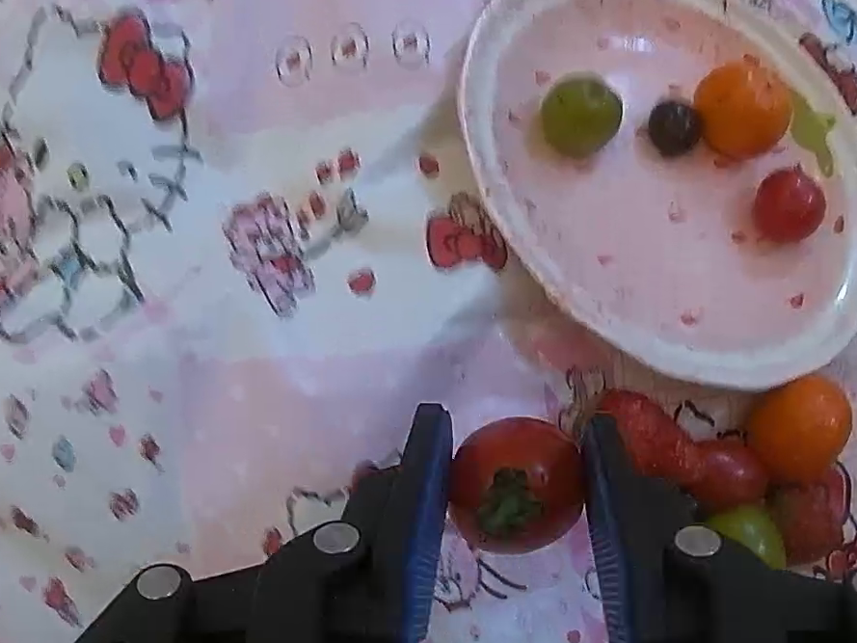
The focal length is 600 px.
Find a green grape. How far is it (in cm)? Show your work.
Pixel: (582, 109)
Opposite edges: (550, 145), (608, 86)
Span in pixels = √((608 − 550)² + (145 − 86)²) = 83 px
Real span ≈ 3.2 cm
Distance from the camera = focal length × real span ÷ span in pixels = 600 × 3.2 ÷ 83 = 23.1 cm
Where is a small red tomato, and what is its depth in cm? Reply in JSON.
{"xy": [790, 200], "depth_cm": 22.9}
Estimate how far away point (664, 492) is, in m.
0.091
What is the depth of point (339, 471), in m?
0.155
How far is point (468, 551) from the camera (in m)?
0.166
